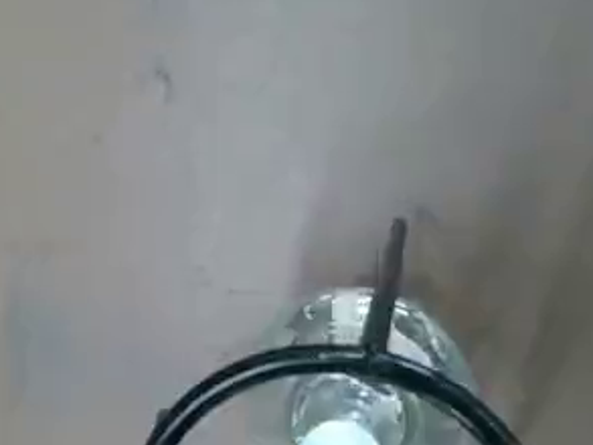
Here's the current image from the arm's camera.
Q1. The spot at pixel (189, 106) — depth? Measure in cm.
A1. Approx. 30.2 centimetres

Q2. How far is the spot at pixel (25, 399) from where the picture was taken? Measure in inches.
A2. Approx. 12.6 inches

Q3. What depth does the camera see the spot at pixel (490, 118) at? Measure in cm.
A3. Approx. 28.9 centimetres

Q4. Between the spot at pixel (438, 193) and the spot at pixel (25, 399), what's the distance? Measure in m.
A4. Approx. 0.188 metres

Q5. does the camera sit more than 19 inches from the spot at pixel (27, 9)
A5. No

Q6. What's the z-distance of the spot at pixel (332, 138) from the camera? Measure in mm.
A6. Approx. 296 millimetres

